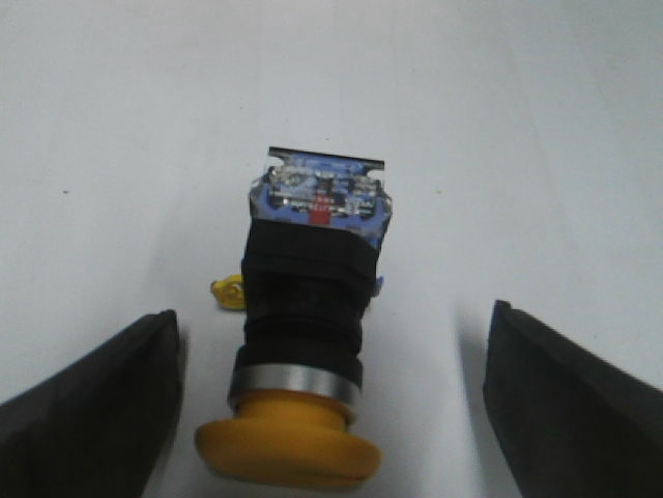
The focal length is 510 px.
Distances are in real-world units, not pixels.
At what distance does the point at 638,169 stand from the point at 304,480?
6.14 inches

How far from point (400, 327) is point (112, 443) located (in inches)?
3.38

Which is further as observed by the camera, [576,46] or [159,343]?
[576,46]

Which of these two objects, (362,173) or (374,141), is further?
(374,141)

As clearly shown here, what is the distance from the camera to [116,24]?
0.686 feet

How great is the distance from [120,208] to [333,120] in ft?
0.261

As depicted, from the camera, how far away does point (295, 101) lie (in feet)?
0.631

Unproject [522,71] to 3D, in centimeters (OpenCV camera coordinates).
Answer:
(7.7, -6.3, 20.7)

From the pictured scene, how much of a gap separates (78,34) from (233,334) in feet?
0.469

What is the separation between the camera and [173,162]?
0.175 meters

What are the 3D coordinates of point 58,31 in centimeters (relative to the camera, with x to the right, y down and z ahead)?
(-11.0, -7.8, 20.5)

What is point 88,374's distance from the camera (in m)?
0.080

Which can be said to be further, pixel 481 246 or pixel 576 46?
pixel 576 46

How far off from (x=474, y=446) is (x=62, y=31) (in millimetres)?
211

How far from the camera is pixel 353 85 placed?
0.652 ft

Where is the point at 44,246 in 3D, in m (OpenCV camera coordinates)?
(-0.088, 0.006, 0.155)

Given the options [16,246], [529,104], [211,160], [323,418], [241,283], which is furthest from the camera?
[529,104]

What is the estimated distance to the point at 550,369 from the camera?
0.088m

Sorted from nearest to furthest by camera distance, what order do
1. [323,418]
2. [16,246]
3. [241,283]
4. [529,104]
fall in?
[323,418] < [241,283] < [16,246] < [529,104]

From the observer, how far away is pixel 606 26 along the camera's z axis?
8.83 inches

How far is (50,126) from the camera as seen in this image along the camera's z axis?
180 mm

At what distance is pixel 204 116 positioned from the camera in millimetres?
186

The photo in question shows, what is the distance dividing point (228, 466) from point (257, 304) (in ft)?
0.111
